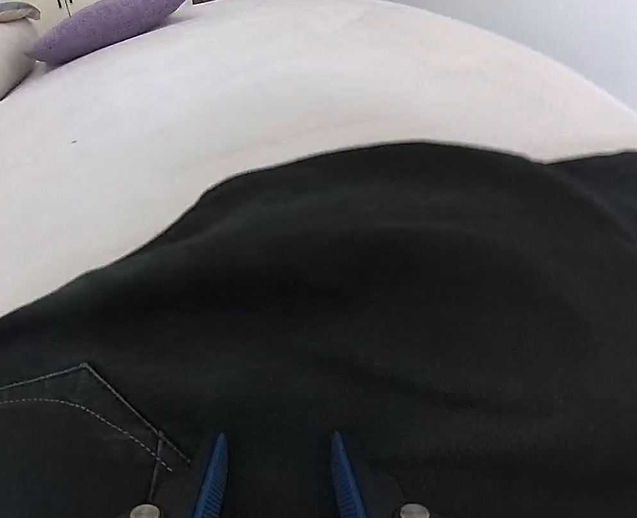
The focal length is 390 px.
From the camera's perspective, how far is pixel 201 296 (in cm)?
15.8

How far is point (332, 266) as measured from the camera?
15.7 centimetres

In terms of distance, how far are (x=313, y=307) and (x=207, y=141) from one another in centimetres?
18.8

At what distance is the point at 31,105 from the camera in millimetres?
508

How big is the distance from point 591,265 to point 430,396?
0.407ft

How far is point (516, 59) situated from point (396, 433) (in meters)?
0.514

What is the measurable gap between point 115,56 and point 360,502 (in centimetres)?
82.1

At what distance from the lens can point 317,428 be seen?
0.123 meters

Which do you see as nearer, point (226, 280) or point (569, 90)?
point (226, 280)

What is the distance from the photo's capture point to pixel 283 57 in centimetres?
44.3

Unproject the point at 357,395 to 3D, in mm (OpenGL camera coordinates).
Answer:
(14, -46, -131)

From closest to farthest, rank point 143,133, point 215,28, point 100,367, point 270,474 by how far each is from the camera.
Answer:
1. point 270,474
2. point 100,367
3. point 143,133
4. point 215,28

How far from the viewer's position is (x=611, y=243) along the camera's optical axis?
0.186 metres

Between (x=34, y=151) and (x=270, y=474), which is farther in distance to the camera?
(x=34, y=151)

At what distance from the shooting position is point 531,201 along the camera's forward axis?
0.204 m

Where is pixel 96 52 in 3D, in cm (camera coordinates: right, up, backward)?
(-48.0, 51.0, -73.6)

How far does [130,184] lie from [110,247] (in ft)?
0.220

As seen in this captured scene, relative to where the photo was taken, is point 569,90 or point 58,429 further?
point 569,90

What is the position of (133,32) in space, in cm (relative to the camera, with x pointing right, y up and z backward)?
(-41.7, 57.7, -78.9)

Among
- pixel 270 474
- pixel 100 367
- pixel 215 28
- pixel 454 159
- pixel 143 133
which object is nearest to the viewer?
pixel 270 474

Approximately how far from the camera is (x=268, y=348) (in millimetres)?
144

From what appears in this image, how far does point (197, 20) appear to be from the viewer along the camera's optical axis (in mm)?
804

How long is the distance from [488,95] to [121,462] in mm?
384
